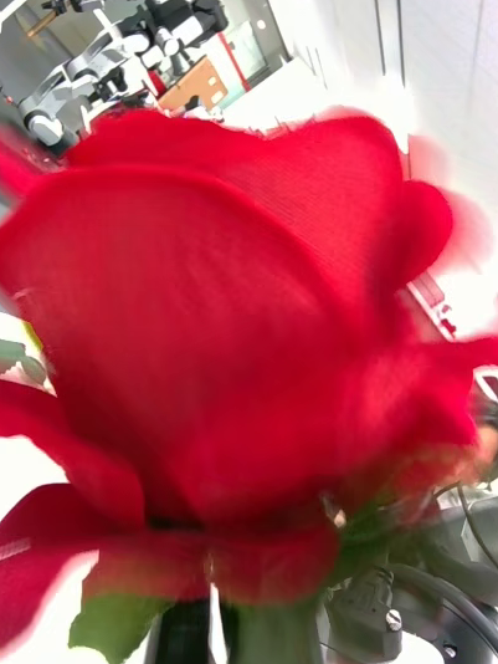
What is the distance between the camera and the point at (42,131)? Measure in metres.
Around 2.511 metres
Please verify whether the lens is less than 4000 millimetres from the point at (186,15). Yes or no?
Yes
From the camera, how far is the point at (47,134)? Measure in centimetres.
Around 256.0 centimetres
